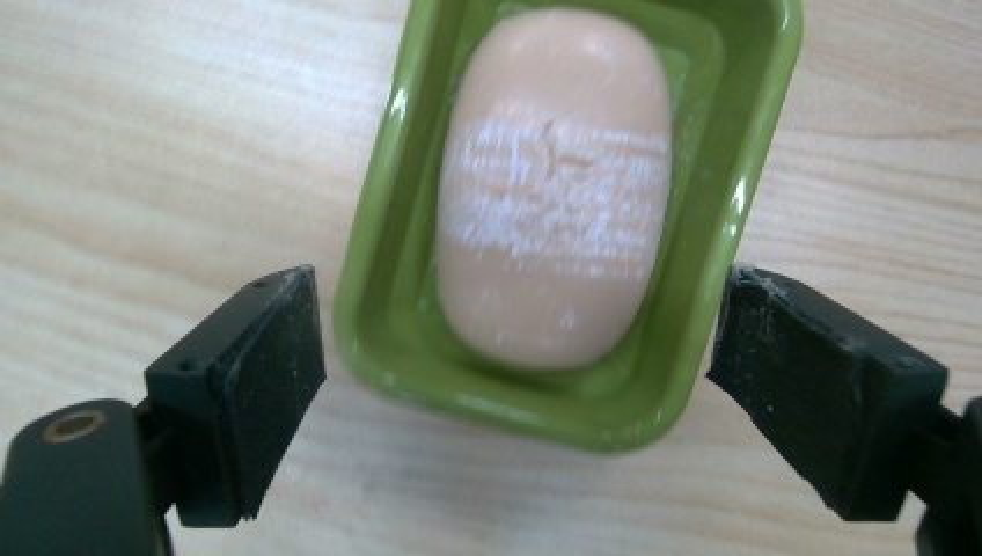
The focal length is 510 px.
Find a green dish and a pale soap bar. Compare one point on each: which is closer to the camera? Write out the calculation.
Green dish: pixel (397, 288), depth ≈ 13.7 cm
Pale soap bar: pixel (552, 188), depth ≈ 11.5 cm
Depths: 11.5 < 13.7
Closer: pale soap bar
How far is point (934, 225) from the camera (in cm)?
15.8
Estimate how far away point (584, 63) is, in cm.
11.3
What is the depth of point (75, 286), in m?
0.16
